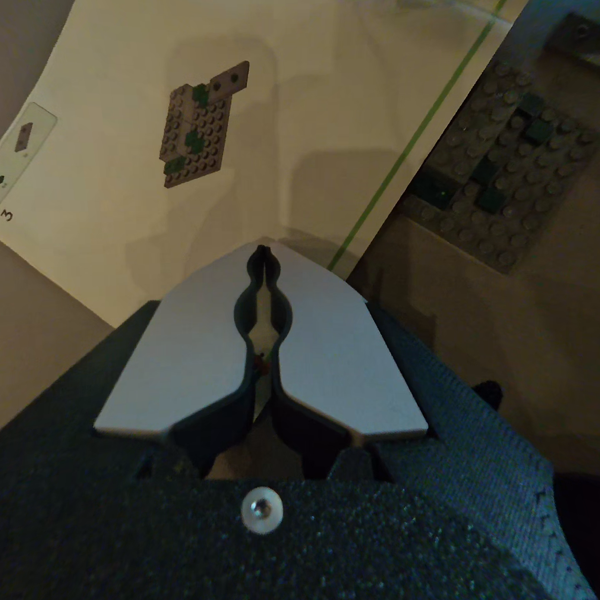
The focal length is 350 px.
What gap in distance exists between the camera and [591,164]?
142 millimetres

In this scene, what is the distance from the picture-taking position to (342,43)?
5.13 inches

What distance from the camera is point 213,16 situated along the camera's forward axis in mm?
133

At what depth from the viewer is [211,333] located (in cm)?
8.4

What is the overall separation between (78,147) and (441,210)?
0.162 m

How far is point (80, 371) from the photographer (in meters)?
0.071

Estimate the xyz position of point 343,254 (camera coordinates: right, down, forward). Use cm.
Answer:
(1.7, -2.0, 14.3)

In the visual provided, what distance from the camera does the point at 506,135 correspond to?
0.469 feet

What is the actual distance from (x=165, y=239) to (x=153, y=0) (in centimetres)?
10.3

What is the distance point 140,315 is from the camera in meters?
0.086

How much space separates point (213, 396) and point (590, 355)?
141mm

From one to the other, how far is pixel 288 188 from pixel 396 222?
4.6cm

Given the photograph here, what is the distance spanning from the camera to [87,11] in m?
0.137

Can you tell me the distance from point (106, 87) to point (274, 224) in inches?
3.90

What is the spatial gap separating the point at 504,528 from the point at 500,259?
0.108 m

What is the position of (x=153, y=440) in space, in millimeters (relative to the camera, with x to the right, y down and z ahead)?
(-27, 25, 62)

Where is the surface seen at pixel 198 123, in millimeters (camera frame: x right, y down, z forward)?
(-45, -77, 140)

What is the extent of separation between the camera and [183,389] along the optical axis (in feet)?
0.231
